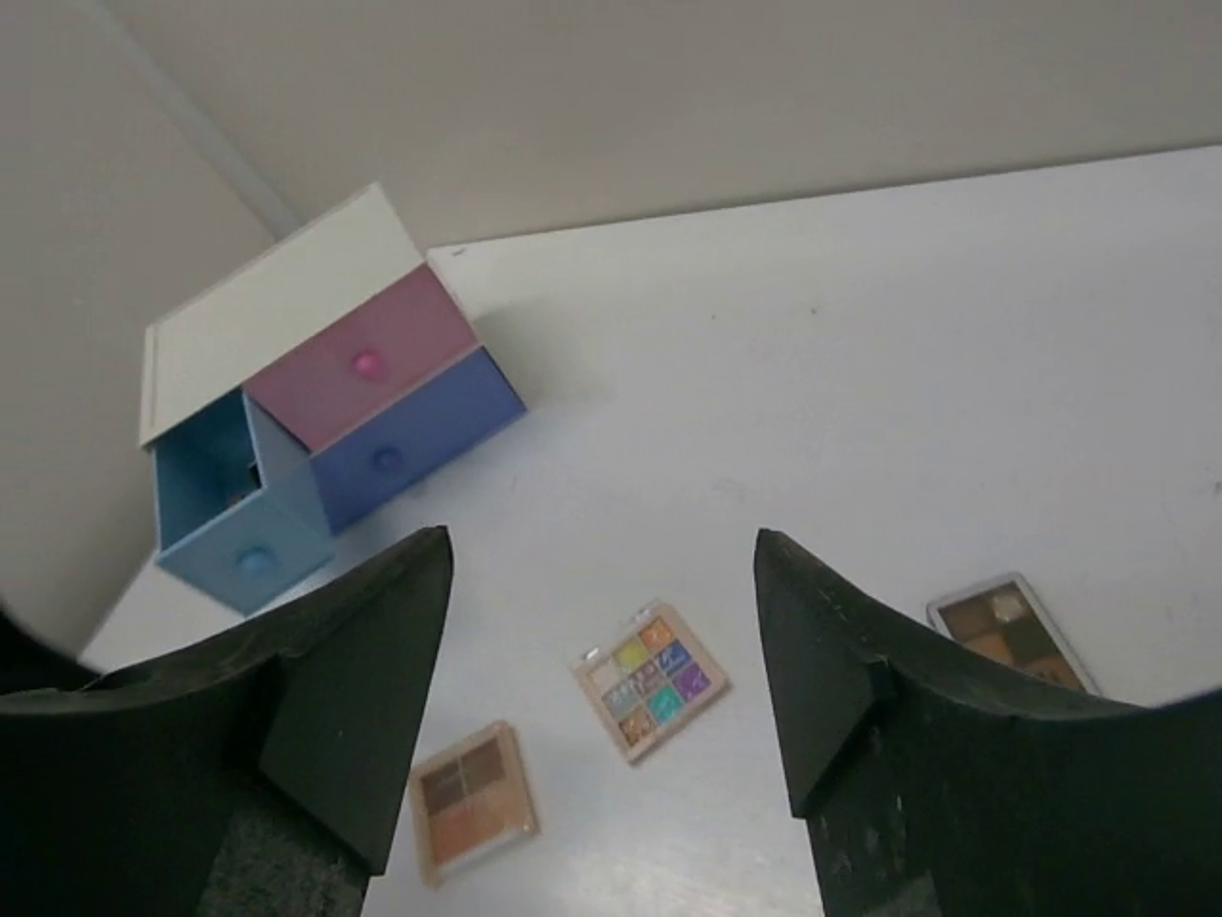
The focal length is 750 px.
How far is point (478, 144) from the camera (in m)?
0.752
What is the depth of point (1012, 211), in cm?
57.3
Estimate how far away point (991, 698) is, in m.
0.070
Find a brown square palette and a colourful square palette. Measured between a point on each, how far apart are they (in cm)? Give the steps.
Brown square palette: pixel (468, 793), depth: about 42.8 cm
Colourful square palette: pixel (652, 679), depth: about 43.5 cm
Difference across the image: about 12.4 cm
Depth difference = 43.5 - 42.8 = 0.7 cm
Straight-line distance = sqrt(difference across the image^2 + depth difference^2) = sqrt(12.4^2 + 0.7^2) = 12.4 cm
